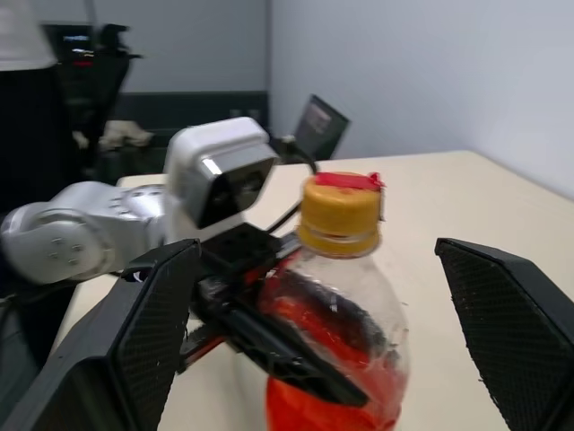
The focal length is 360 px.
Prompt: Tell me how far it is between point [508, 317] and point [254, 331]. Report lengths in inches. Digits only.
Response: 4.1

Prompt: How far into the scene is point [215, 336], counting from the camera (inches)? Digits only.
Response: 6.9

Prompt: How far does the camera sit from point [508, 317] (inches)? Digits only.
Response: 2.8

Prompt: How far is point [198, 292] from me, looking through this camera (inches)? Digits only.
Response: 6.9

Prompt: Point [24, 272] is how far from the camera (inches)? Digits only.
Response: 9.7

